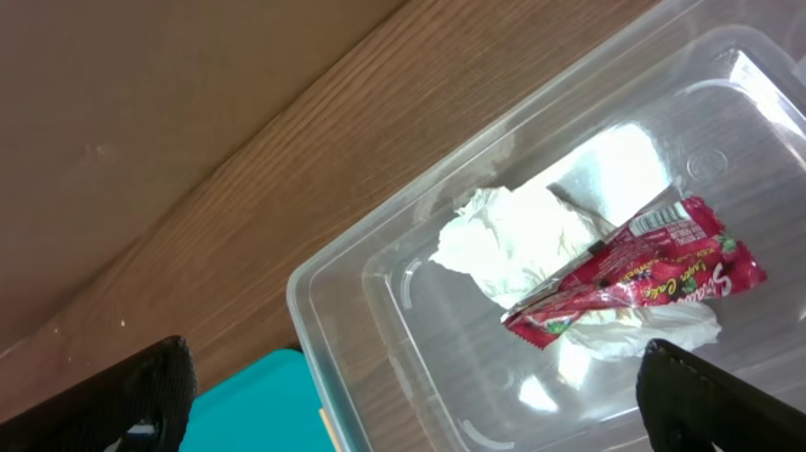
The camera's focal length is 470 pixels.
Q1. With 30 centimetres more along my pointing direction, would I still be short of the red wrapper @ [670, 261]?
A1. no

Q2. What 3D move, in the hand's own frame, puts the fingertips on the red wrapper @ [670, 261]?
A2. right by 13.6 centimetres, down by 6.5 centimetres, forward by 13.9 centimetres

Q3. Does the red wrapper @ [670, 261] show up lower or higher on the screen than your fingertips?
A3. higher

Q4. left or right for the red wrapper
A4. right

